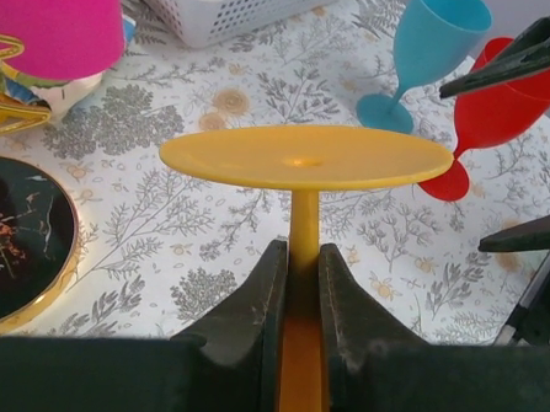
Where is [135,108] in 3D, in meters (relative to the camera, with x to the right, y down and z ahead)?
(-0.142, -0.100, 0.498)

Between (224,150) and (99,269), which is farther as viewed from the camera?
(99,269)

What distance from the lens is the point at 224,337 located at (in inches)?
3.09

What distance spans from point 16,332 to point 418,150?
0.344 m

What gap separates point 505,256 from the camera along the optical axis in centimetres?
50.5

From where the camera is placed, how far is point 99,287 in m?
0.394

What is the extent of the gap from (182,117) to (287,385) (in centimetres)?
41.9

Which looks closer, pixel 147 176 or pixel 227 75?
pixel 147 176

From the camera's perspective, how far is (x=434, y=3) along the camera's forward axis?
472 mm

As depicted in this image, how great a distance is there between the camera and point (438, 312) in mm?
450

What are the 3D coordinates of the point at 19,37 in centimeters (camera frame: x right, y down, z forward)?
(-15.2, -10.0, 29.2)

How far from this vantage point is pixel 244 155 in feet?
0.407

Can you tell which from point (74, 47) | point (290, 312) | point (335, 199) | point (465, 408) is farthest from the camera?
point (335, 199)

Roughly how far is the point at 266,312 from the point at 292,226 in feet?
0.140

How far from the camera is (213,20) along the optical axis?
20.16 inches

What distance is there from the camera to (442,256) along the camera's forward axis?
1.596 ft

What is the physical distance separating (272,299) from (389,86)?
0.563 meters

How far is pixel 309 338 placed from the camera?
125mm

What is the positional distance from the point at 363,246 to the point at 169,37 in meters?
0.333

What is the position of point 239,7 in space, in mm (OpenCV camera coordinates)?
(-38, -216, 520)

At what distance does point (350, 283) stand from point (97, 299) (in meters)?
0.326

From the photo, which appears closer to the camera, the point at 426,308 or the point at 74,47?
the point at 74,47

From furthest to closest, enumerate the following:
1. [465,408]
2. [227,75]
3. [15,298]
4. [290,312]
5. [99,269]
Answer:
[227,75] → [99,269] → [15,298] → [290,312] → [465,408]
